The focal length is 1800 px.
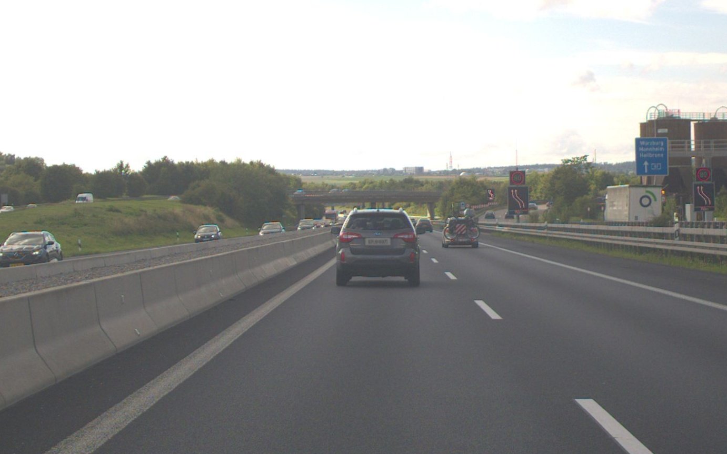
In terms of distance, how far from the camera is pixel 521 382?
1664 centimetres

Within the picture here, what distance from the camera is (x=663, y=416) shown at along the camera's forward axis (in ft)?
44.8

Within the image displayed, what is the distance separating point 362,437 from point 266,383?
4.05 meters

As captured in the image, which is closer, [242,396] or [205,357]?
[242,396]

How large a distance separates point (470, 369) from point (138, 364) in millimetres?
3374

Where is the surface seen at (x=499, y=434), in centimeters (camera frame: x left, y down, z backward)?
(-94, 142, -1241)

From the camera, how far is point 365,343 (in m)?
21.4

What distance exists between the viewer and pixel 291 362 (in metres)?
18.5

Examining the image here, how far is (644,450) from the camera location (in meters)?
11.7

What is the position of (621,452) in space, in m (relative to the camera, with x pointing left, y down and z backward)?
(-1.66, 1.45, -11.61)

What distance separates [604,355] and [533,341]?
233 cm

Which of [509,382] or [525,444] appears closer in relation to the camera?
[525,444]

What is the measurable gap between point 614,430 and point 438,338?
9.67 meters

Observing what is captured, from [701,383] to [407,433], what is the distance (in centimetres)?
465

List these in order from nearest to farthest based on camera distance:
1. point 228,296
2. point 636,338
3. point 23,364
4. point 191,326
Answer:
1. point 23,364
2. point 636,338
3. point 191,326
4. point 228,296

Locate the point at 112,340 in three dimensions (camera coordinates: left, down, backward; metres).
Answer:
(2.62, 1.18, -18.88)

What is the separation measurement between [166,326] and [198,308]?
3807 mm

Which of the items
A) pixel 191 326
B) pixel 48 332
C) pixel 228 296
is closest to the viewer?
pixel 48 332

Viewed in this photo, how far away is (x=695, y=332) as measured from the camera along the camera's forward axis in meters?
23.3

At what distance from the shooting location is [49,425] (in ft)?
43.3

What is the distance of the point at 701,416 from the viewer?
13.8 m

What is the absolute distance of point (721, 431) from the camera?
12.8 meters

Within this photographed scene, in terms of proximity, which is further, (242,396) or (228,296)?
(228,296)
